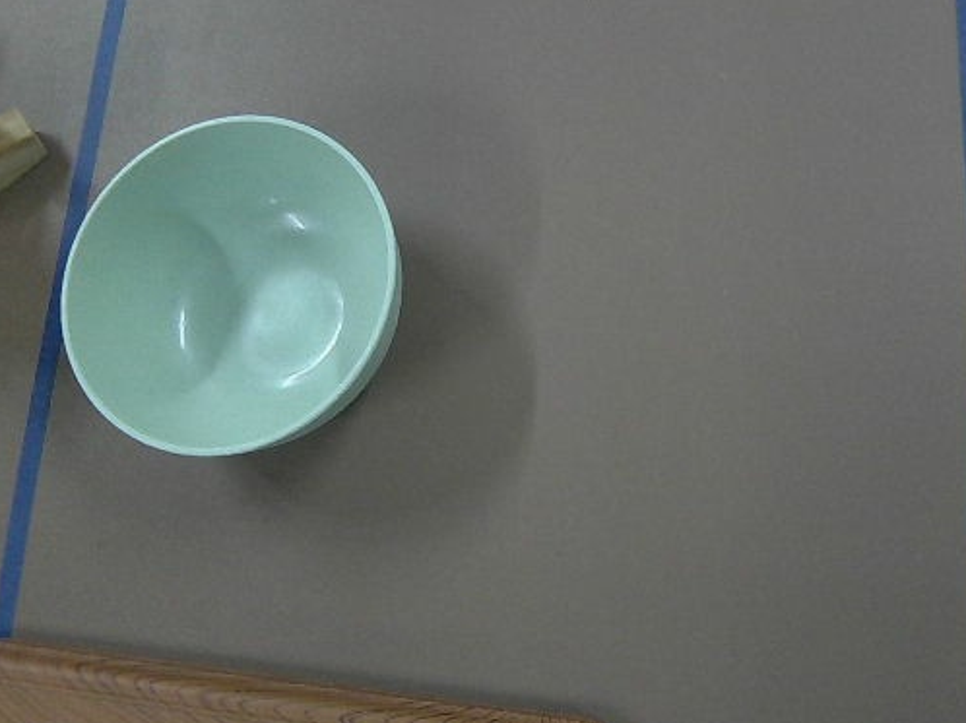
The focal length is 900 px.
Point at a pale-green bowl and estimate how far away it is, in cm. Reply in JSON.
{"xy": [231, 289], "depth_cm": 39.3}
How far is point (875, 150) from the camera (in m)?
0.373
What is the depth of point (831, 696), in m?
0.327
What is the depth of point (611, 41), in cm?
40.4
